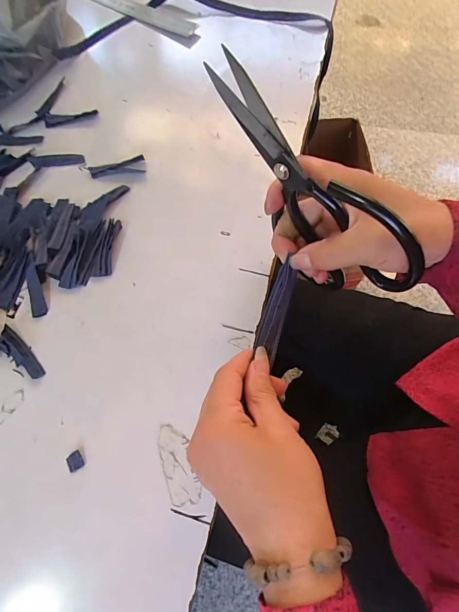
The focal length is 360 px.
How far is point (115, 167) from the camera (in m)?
0.374
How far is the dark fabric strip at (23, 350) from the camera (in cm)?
30.4
